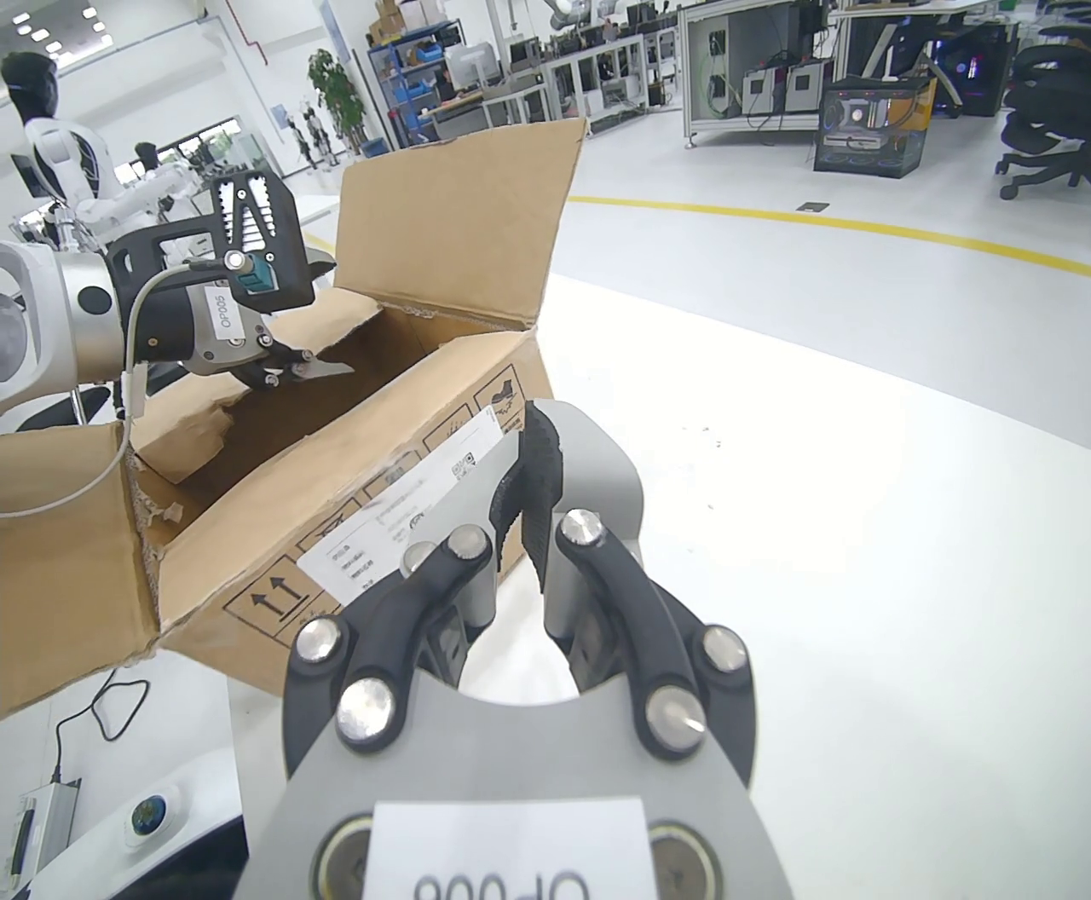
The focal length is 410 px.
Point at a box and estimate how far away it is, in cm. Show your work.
Pixel: (873, 126)
Endpoints: (820, 119), (926, 129)
Span in pixels = √((926 - 820)² + (129 - 119)²) = 106 px
Real span ≈ 51.0 cm
Depth = focal length × real span / span in pixels = 410 × 51.0 / 106 = 197.3 cm
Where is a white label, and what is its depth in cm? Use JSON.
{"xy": [566, 848], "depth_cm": 4.8}
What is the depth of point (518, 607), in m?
0.295
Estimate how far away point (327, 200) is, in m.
1.928
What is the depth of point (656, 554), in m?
0.294
